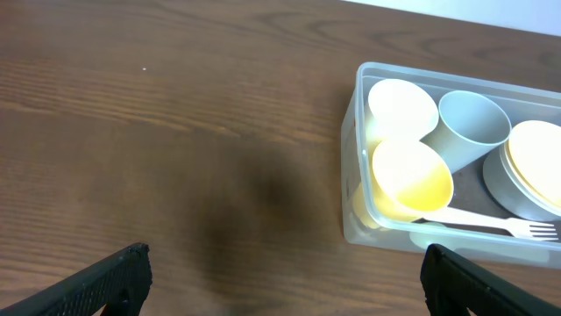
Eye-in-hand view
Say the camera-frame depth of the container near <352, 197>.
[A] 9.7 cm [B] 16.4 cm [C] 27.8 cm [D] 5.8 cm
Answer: C
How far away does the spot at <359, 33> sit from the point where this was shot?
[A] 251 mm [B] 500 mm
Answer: B
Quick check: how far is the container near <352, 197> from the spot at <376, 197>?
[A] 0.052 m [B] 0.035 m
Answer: B
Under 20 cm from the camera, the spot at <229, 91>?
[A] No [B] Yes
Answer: A
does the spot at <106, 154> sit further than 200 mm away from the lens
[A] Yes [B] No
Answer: A
